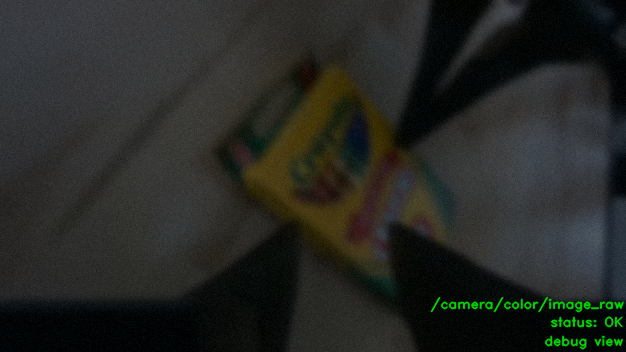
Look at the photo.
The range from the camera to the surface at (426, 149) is 7.0 in.
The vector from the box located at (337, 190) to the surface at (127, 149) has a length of 3.0 in.
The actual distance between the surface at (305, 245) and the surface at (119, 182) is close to 2.7 in.
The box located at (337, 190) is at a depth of 5.0 in.
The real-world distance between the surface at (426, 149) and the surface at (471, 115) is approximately 2.3 in.
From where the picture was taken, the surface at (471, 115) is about 8.3 in away.
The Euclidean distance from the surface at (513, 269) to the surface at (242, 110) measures 7.9 in.
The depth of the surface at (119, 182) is 3.8 in.
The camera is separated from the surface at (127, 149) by 3.9 in.
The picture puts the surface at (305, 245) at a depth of 5.1 in.
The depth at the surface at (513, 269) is 8.2 in.
